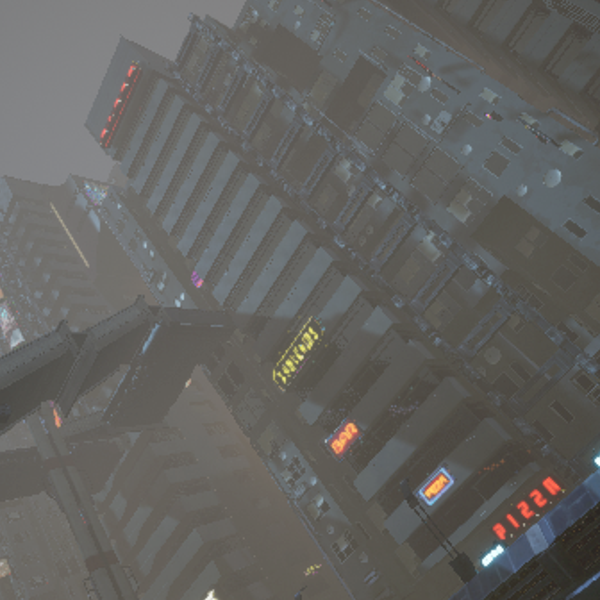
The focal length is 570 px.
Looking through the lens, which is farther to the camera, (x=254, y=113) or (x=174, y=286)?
(x=174, y=286)

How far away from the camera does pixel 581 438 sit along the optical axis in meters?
28.9

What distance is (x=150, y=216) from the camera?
5470 centimetres

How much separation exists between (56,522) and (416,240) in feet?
197

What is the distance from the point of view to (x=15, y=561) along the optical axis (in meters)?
65.5

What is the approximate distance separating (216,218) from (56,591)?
4997cm

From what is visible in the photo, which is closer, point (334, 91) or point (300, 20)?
point (334, 91)

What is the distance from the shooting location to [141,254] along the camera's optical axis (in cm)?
5278

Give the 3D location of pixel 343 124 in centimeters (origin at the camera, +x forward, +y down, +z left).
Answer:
(4280, -1284, -325)

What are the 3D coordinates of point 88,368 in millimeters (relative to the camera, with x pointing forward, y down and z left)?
(32833, 4019, 12144)

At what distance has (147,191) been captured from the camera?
50.7 metres

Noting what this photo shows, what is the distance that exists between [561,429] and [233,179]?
92.7 feet

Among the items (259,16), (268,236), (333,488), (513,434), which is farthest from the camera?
(259,16)

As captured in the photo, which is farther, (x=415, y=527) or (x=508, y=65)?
(x=508, y=65)

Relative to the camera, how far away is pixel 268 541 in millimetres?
49156

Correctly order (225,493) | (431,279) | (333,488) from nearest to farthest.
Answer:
1. (431,279)
2. (333,488)
3. (225,493)

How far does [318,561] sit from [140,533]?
16430mm

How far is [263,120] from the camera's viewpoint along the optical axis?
4365cm

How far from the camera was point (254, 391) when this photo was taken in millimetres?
42385

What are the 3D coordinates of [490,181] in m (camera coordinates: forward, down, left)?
(33.25, -6.77, -10.99)

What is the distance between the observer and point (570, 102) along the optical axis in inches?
1501

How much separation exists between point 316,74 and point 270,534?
38.3 metres

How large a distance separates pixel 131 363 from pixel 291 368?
12161 millimetres
